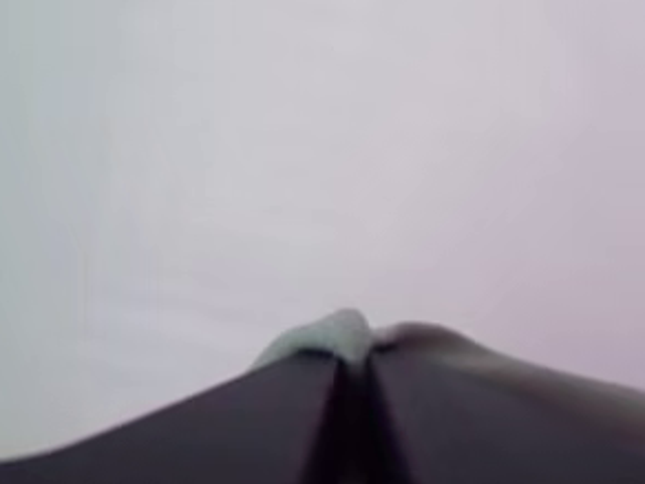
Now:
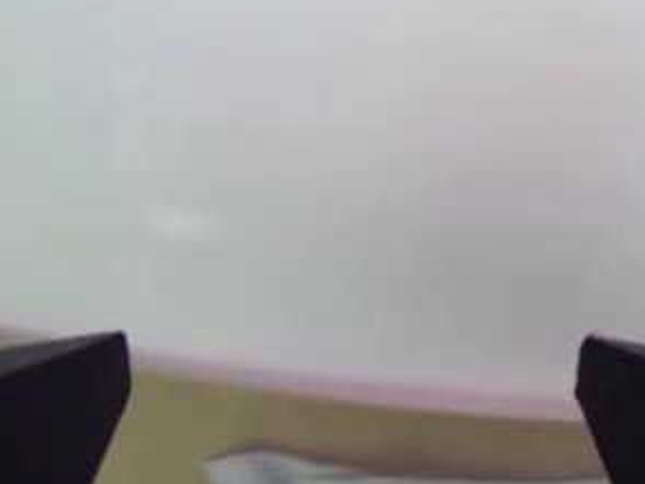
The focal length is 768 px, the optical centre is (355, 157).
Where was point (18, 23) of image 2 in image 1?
[48, 398]
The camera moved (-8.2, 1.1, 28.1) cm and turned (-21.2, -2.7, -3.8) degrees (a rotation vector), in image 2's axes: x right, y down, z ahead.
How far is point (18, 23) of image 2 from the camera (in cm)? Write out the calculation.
Same point in image 1: (48, 398)
Lens distortion: too large to triangulate
Depth ~ 22.9 cm
